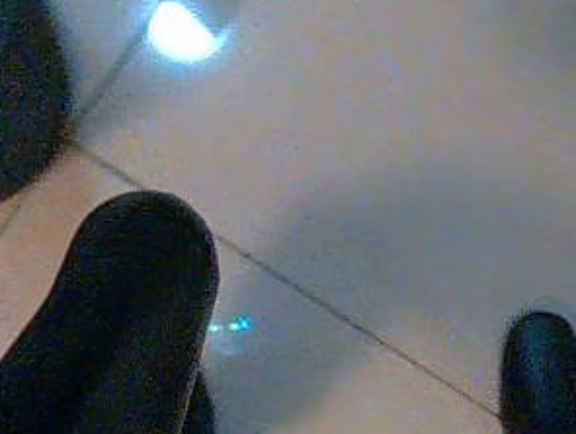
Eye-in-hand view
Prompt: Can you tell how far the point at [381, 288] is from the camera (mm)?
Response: 626

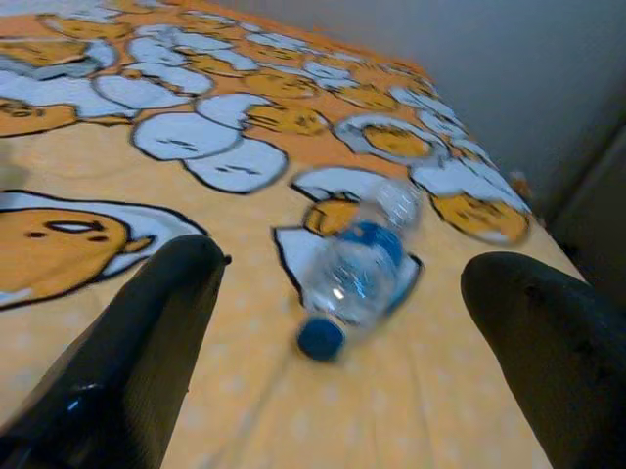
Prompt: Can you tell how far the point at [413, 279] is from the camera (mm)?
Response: 350

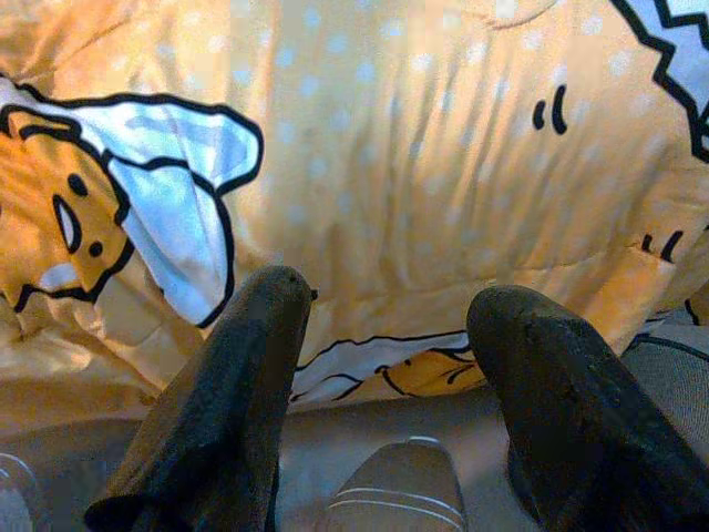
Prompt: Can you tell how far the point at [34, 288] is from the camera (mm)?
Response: 269

